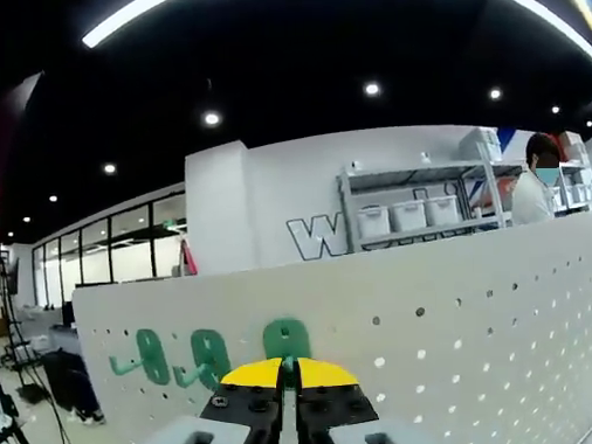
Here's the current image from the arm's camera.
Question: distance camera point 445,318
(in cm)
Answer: About 11.7cm from the camera.

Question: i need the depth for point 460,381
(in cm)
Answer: Around 10.8cm.

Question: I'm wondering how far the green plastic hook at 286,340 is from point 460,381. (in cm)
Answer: Estimated: 11.9cm.

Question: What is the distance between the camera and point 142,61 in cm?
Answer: Close to 161.8cm.

